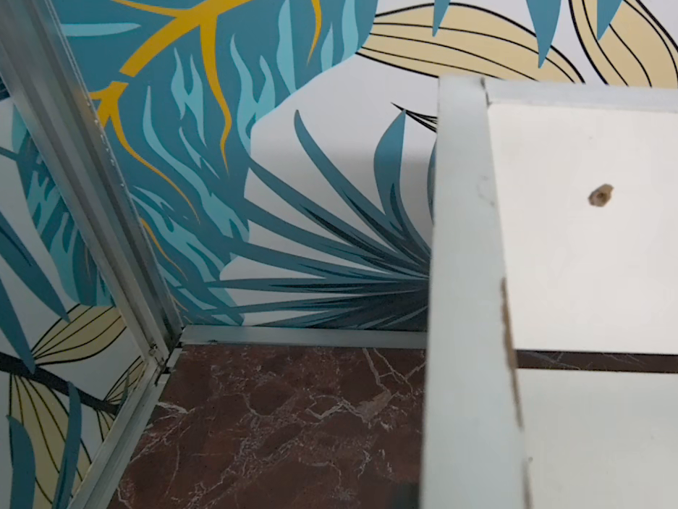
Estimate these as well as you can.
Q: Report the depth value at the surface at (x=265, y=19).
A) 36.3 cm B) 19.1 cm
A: A
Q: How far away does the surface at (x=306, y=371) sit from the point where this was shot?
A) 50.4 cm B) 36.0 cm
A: A
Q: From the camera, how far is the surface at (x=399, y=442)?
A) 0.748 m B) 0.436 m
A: B
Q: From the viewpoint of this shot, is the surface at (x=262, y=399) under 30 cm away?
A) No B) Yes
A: A
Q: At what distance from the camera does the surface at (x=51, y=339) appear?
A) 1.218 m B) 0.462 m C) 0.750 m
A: B
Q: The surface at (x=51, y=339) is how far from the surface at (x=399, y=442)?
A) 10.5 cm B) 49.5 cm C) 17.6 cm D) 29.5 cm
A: D
